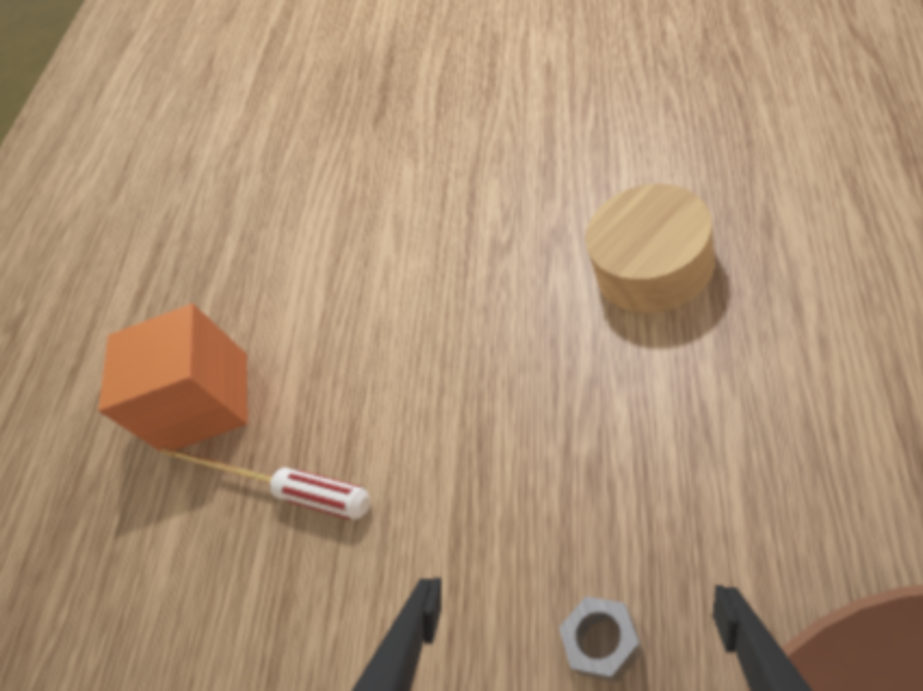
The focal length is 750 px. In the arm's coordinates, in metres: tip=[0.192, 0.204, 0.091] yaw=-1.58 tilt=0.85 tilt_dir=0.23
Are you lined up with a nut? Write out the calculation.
Nut: pixel (590, 618)
Going straight down, the gripper lands at: (642, 680)
Error right in the image ≈ -0.017 m
Error up in the image ≈ 0.021 m
Image right, in the arm's axes = (cos(yaw), sin(yaw)) = (cos(-1.58), sin(-1.58)) = (-0.009, -1.000)
Image up, in the arm's axes = (-sin(yaw), cos(yaw)) = (1.000, -0.009)
Move = error right × image right + error up × image up = -0.017 × (-0.009, -1.000) + 0.021 × (1.000, -0.009) = (0.021, 0.017) m
Target = tip + move = (0.192, 0.204) + (0.021, 0.017) = (0.213, 0.221) m
Distance to move = √(0.021² + 0.017²) = 0.027 m
Lined up (within 0.02 m)? 0.027 ≥ 0.02, so no
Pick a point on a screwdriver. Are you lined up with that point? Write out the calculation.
Screwdriver: pixel (300, 488)
Going straight down, the gripper lands at: (642, 680)
Error right in the image ≈ -0.148 m
Error up in the image ≈ 0.082 m
Image right, in the arm's axes = (cos(yaw), sin(yaw)) = (cos(-1.58), sin(-1.58)) = (-0.009, -1.000)
Image up, in the arm's axes = (-sin(yaw), cos(yaw)) = (1.000, -0.009)
Move = error right × image right + error up × image up = -0.148 × (-0.009, -1.000) + 0.082 × (1.000, -0.009) = (0.083, 0.147) m
Target = tip + move = (0.192, 0.204) + (0.083, 0.147) = (0.275, 0.351) m
Distance to move = √(0.083² + 0.147²) = 0.169 m
Lined up (within 0.02 m)? 0.169 ≥ 0.02, so no
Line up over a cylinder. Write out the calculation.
Cylinder: pixel (651, 248)
Going straight down, the gripper lands at: (642, 680)
Error right in the image ≈ 0.015 m
Error up in the image ≈ 0.180 m
Image right, in the arm's axes = (cos(yaw), sin(yaw)) = (cos(-1.58), sin(-1.58)) = (-0.009, -1.000)
Image up, in the arm's axes = (-sin(yaw), cos(yaw)) = (1.000, -0.009)
Move = error right × image right + error up × image up = 0.015 × (-0.009, -1.000) + 0.180 × (1.000, -0.009) = (0.180, -0.017) m
Target = tip + move = (0.192, 0.204) + (0.180, -0.017) = (0.372, 0.187) m
Distance to move = √(0.180² + (-0.017)²) = 0.181 m
Already lined up (within 0.02 m)? 0.181 ≥ 0.02, so no
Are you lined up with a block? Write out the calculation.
Block: pixel (174, 380)
Going straight down, the gripper lands at: (642, 680)
Error right in the image ≈ -0.202 m
Error up in the image ≈ 0.125 m
Image right, in the arm's axes = (cos(yaw), sin(yaw)) = (cos(-1.58), sin(-1.58)) = (-0.009, -1.000)
Image up, in the arm's axes = (-sin(yaw), cos(yaw)) = (1.000, -0.009)
Move = error right × image right + error up × image up = -0.202 × (-0.009, -1.000) + 0.125 × (1.000, -0.009) = (0.127, 0.201) m
Target = tip + move = (0.192, 0.204) + (0.127, 0.201) = (0.319, 0.405) m
Distance to move = √(0.127² + 0.201²) = 0.238 m
Lined up (within 0.02 m)? 0.238 ≥ 0.02, so no
